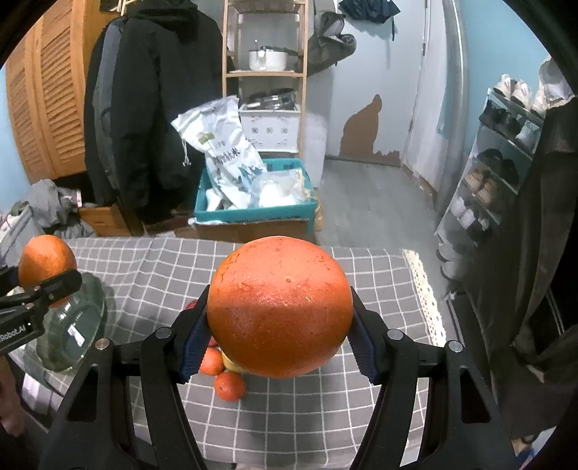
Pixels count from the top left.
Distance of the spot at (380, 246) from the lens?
100.3 centimetres

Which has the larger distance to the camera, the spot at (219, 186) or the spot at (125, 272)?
The spot at (219, 186)

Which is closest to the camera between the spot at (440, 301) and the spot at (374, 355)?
The spot at (374, 355)

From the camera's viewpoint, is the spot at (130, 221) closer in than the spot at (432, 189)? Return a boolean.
True

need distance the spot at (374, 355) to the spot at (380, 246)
104.1 centimetres

